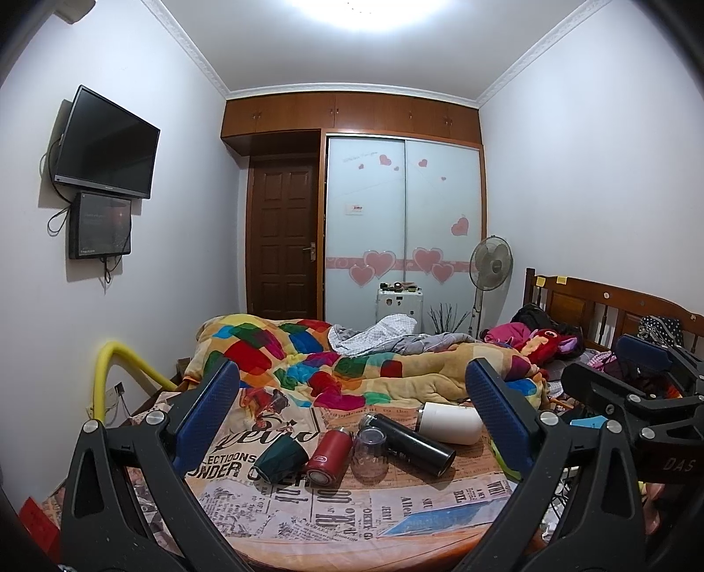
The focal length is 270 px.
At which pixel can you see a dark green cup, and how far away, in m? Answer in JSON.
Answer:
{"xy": [281, 458], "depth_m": 0.389}

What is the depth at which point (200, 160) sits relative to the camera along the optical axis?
1850mm

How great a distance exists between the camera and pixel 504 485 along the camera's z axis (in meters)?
0.331

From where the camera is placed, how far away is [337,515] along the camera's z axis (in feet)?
1.037

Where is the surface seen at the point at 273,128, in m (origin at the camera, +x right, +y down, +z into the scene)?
(-0.739, -1.449, 2.148)

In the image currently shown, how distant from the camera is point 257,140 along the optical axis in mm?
2324

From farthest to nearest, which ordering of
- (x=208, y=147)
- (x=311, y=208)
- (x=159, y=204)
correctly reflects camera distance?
(x=311, y=208), (x=208, y=147), (x=159, y=204)

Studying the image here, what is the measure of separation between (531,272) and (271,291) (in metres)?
2.581

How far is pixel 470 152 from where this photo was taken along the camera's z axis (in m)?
2.258

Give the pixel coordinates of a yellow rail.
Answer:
(100, 378)

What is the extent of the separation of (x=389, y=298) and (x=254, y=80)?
2348mm

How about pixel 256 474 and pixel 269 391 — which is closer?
pixel 256 474

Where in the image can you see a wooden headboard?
(616, 308)

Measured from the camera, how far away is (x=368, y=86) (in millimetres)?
2077

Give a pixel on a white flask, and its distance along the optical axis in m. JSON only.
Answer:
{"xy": [449, 423], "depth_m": 0.462}

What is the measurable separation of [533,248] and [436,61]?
1.666 metres

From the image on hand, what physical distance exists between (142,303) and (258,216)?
1856mm

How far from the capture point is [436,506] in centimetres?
32.2

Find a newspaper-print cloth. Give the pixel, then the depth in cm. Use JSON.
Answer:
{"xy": [352, 506], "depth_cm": 33.7}

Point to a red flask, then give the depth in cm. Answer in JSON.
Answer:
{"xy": [329, 455], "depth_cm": 40.2}

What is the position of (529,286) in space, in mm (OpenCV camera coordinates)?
(1216, 18, 1581)

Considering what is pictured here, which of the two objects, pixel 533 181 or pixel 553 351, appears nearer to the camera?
pixel 553 351

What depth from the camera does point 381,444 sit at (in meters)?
0.408
